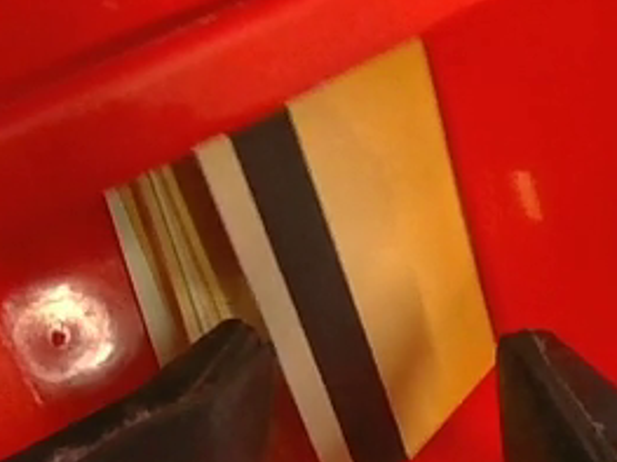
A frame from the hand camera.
Operator: Check if pixel (315,451) is closer to camera than pixel (613,34).
Robot: nope
Operator: Need the closer of pixel (397,287) and pixel (275,62) to the camera.
Robot: pixel (275,62)
Operator: Please report how much more distance separates the camera from pixel (120,350) than from pixel (289,216). (Unit: m)
Robot: 0.023
Operator: From the camera, how far is pixel (62,362)? (Unit: m)
Robot: 0.168
Operator: Length of the straight line joining pixel (275,62) and pixel (62,362)? (Unit: m)
Robot: 0.093
Operator: Measure the straight-line distance from pixel (397,287) to pixel (289,216). (Unit: m)
Robot: 0.029
Operator: Using depth, how far is pixel (613,34) from pixel (120,350)? (Unit: m)
Robot: 0.103
